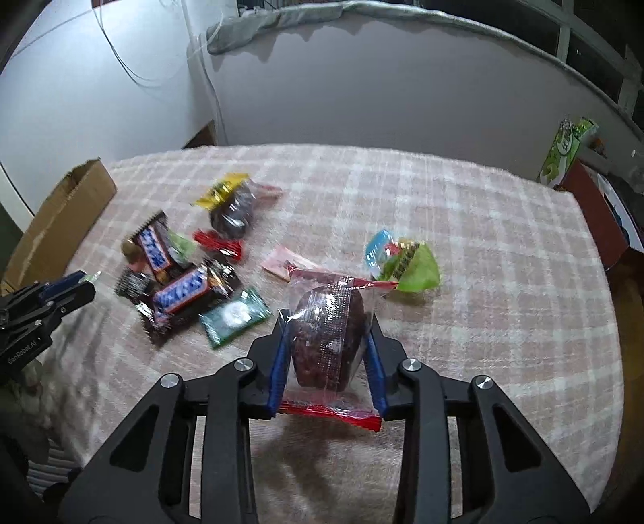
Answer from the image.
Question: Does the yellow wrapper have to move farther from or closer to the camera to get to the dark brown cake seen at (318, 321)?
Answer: closer

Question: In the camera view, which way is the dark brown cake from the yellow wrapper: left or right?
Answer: right

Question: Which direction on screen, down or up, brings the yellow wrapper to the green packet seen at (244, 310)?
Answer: down

